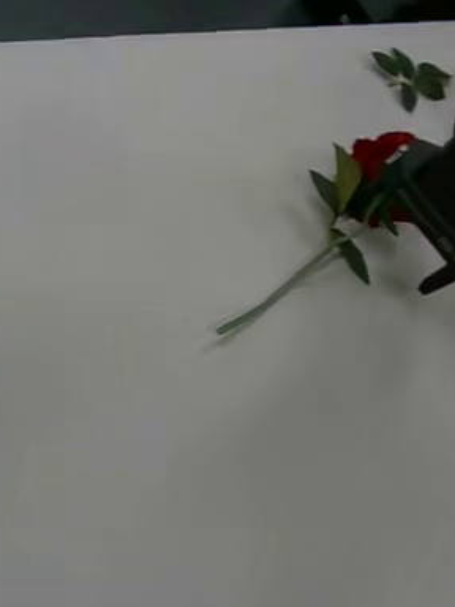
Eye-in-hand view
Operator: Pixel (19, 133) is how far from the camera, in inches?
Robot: Estimated at 19.0 inches.
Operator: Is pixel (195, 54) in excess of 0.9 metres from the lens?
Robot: No
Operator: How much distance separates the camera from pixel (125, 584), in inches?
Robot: Roughly 13.6 inches.
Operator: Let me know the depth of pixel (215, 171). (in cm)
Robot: Somewhere near 55.4 centimetres.
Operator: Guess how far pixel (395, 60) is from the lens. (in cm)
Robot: Close to 80.4 centimetres.
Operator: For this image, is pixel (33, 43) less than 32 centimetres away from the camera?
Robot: No
